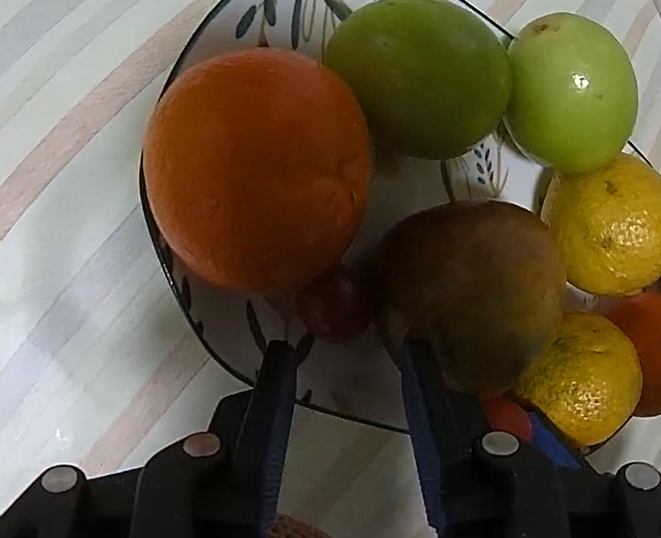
What is the distance between the camera and the point at [43, 381], in cm? Reply in plain English. -> It's about 13.9 cm away.
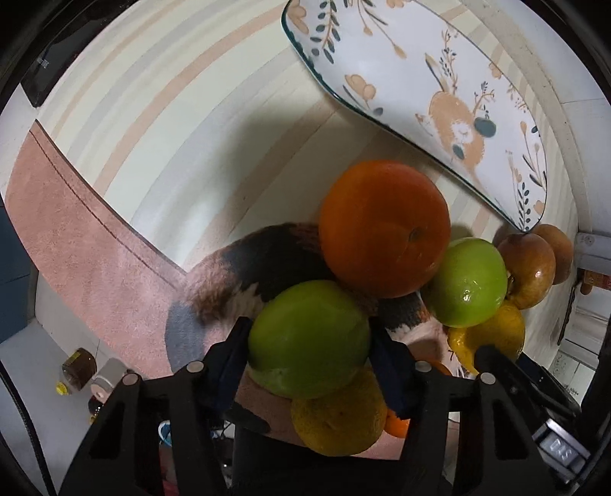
What is the distance between the camera and the point at [305, 416], in cm? Reply in plain English. -> It's about 10.3 cm away.
